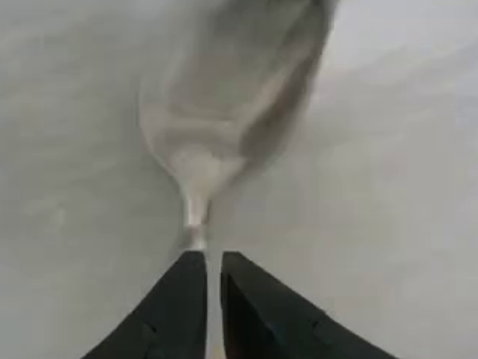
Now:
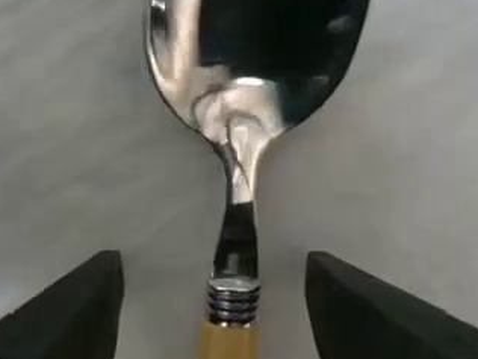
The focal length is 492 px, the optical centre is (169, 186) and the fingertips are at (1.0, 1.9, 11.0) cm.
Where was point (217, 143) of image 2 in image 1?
[177, 177]
